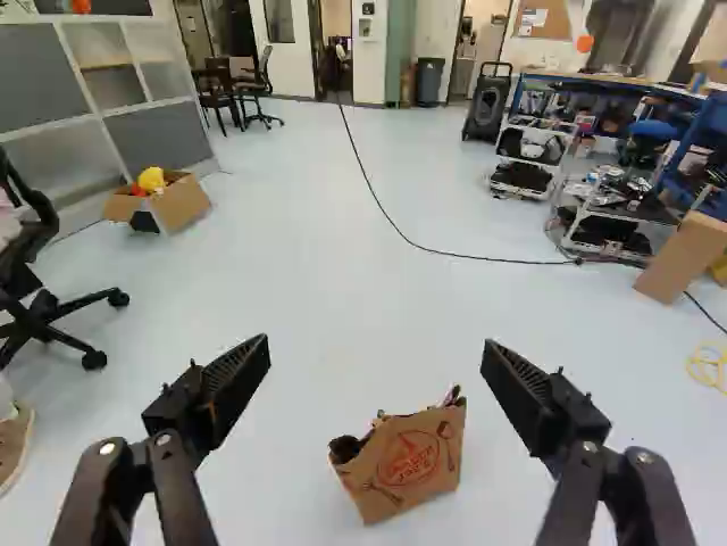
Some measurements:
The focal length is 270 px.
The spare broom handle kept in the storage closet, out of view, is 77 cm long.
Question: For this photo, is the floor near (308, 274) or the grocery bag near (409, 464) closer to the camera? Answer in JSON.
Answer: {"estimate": "grocery bag"}

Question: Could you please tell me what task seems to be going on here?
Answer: Picking up a paper bag

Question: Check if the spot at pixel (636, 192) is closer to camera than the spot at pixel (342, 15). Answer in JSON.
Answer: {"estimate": true}

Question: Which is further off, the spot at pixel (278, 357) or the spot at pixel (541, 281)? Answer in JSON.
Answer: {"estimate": "spot at pixel (541, 281)"}

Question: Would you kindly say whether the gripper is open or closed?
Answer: The gripper is open.

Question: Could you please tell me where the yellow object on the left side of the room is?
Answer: The yellow object is in the open cardboard box.

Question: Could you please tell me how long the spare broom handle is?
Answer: 77 cm

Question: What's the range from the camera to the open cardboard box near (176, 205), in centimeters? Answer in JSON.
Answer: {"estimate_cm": 184}

